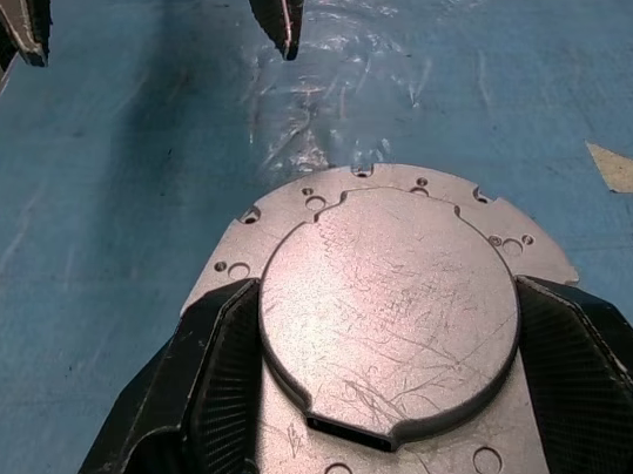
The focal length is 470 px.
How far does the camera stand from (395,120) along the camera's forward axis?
203mm

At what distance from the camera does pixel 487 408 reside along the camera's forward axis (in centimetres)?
8.2

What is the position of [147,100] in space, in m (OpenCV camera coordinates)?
(-0.080, -0.065, 0.225)

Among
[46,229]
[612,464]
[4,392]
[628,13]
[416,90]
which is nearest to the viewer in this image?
[612,464]

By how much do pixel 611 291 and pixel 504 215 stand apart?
0.204 feet

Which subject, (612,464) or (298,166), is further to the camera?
(298,166)

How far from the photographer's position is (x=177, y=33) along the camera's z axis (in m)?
0.26

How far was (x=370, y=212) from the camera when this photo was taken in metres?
0.11

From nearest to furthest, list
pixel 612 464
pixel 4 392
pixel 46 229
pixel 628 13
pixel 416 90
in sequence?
pixel 612 464 → pixel 4 392 → pixel 46 229 → pixel 416 90 → pixel 628 13

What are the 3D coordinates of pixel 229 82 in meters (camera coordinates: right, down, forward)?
(-0.042, -0.075, 0.228)

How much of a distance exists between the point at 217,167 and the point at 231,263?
94 millimetres

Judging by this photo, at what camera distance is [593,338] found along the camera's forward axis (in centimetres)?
6.9

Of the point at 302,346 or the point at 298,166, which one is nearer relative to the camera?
the point at 302,346

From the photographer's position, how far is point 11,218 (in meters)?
0.18

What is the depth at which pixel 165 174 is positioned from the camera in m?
0.19

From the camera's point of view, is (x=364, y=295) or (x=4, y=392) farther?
(x=4, y=392)

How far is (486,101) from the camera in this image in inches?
8.17

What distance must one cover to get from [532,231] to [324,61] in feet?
0.52

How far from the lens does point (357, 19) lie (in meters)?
0.26

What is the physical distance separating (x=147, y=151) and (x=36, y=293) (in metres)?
0.07

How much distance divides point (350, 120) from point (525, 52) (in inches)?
4.08

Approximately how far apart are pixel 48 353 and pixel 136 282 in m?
0.03

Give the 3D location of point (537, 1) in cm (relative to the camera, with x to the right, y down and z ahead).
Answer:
(12.7, -13.5, 26.2)
